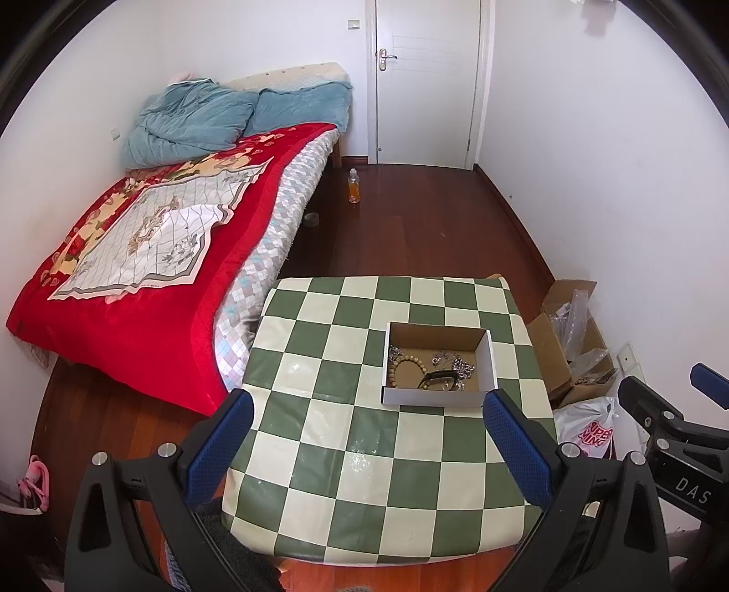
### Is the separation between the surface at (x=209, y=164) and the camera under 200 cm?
Yes

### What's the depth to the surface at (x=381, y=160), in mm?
Close to 2161 mm.

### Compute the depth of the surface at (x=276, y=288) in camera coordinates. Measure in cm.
Estimated at 61.6 cm.

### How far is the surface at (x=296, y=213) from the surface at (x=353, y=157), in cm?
Somewhere around 159.9 cm.

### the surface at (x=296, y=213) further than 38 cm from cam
Yes

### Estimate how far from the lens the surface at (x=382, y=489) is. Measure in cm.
Around 35.0 cm.

